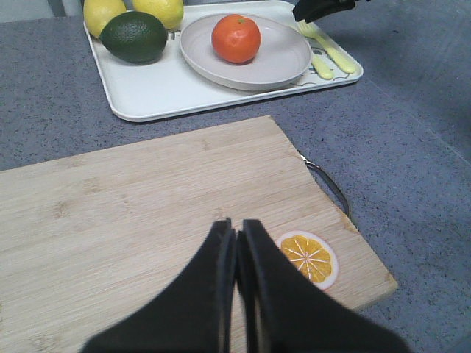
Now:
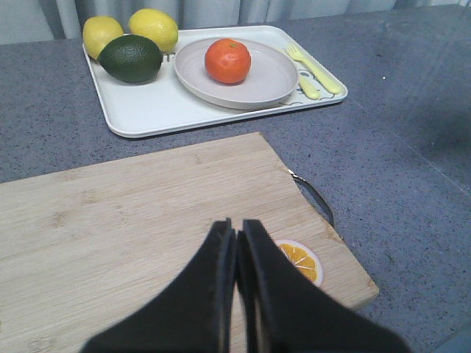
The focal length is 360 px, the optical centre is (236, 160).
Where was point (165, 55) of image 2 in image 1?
[170, 33]
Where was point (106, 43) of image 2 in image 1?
[108, 21]
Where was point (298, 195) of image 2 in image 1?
[311, 182]
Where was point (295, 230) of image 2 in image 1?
[309, 220]
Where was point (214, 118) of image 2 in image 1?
[222, 101]
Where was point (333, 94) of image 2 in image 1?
[348, 74]
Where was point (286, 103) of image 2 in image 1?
[298, 83]
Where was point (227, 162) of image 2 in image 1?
[236, 147]
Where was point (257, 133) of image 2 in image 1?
[268, 116]
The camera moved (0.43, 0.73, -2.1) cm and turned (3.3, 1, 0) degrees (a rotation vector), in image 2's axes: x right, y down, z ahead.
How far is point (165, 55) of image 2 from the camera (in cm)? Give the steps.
In image 1: (170, 33)
Lens distortion: small
Corrected for the turn = (170, 33) rotated by (-3.3, -1, 0) degrees = (165, 55)
Disparity in x = 165 - 165 = 0 px, too small to triangulate
Depth by eye ≈ 61.1 cm
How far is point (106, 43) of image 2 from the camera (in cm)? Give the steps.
In image 1: (108, 21)
Lens distortion: small
Corrected for the turn = (108, 21) rotated by (-3.3, -1, 0) degrees = (104, 44)
Disparity in x = 104 - 106 = -2 px, too small to triangulate
Depth by eye ≈ 53.0 cm
